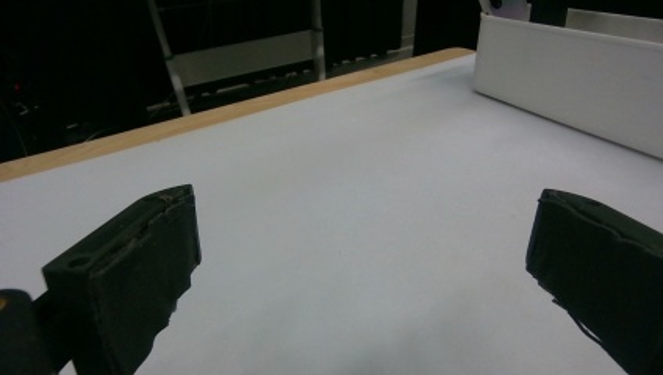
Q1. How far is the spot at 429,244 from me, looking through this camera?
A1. 24.0 cm

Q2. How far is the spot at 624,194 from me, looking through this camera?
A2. 27.4 cm

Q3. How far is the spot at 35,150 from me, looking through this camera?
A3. 121.4 cm

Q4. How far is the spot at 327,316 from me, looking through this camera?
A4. 19.8 cm

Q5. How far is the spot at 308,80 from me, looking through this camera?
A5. 219.4 cm

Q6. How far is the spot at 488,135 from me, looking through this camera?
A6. 36.0 cm

